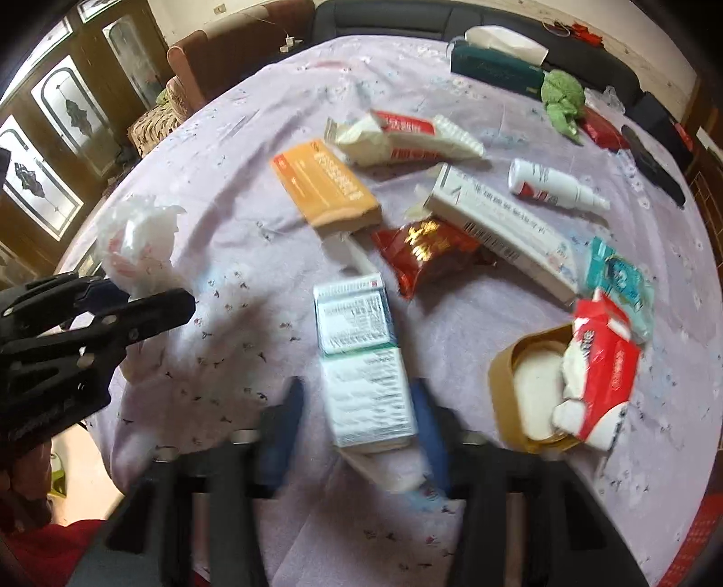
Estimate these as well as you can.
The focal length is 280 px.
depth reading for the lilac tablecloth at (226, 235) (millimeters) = 190
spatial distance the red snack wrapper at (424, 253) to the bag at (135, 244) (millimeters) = 135
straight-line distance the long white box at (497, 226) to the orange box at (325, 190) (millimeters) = 106
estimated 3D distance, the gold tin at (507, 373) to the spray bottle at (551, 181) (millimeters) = 156
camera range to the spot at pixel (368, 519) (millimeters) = 113
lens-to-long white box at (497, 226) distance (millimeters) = 128
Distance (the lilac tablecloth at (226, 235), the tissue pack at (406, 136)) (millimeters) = 153
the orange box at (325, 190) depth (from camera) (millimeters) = 164
